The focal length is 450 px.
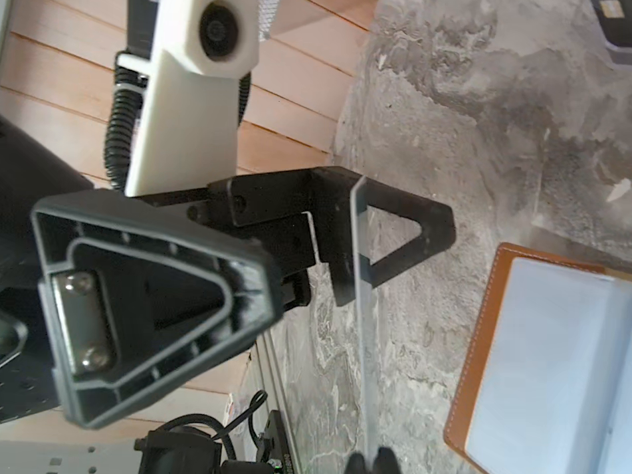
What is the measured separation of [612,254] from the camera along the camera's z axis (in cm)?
18.5

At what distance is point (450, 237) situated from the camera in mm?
176

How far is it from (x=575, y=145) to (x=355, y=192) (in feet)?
0.40

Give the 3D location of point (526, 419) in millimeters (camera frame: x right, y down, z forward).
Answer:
(93, 75, 189)

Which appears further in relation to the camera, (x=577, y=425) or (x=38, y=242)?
(x=577, y=425)

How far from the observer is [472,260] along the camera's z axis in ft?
0.91

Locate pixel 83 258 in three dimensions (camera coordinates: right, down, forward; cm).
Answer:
(-6.4, 0.5, 13.4)

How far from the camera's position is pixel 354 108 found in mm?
582

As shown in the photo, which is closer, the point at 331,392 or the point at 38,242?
the point at 38,242

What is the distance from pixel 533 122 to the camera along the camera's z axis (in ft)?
0.82

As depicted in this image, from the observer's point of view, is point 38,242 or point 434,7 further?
point 434,7

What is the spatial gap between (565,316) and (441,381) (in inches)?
4.59

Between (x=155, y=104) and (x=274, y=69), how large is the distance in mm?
522

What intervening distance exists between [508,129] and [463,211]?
5.9 centimetres

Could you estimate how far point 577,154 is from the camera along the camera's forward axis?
21.5cm

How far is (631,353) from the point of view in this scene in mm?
158

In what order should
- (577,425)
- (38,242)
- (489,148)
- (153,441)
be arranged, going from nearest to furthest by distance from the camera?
1. (38,242)
2. (577,425)
3. (489,148)
4. (153,441)

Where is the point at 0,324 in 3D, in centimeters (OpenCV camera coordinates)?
(-15.9, 4.1, 25.1)

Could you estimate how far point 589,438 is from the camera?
0.536 ft

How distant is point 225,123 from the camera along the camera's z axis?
19.6 cm

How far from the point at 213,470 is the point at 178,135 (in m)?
0.37

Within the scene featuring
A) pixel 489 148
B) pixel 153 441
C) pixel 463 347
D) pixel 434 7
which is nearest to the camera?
pixel 463 347

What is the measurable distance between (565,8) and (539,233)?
0.13m
